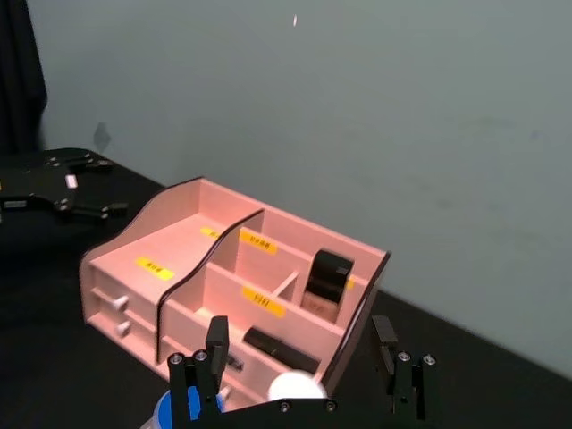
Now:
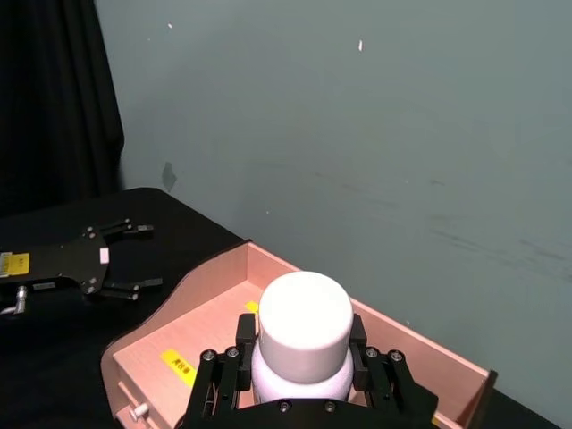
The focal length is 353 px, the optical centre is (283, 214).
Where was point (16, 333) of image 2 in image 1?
out of view
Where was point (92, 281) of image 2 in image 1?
[64, 201]
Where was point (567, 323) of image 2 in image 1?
[436, 237]
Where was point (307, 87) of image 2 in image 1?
[249, 53]
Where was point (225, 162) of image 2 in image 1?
[166, 121]
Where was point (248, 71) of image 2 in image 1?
[192, 35]
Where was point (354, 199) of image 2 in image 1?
[286, 152]
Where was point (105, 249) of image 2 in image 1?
[72, 176]
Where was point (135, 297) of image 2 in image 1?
[105, 216]
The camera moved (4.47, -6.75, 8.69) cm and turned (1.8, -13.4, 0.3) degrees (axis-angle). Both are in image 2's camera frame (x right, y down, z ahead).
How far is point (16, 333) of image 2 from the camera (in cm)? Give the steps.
In image 1: out of view, so can't triangulate
Depth ≈ 44.4 cm
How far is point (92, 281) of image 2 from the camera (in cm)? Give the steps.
In image 1: (64, 201)
Lens distortion: small
With the camera's turn undone = (64, 201) rotated by (-1.8, 13.4, -0.3) degrees = (166, 214)
Parallax in x = 166 − 92 = 74 px
Pixels from centre = 166 − 283 = -117 px
Depth = (focal length × move right − pixels from centre × move ahead) / parallax = (353 × 4.47 − (-117) × 8.69) / 74 = (1577.91 − (-1016.73)) / 74 = 2594.64 / 74 = 35.1 cm
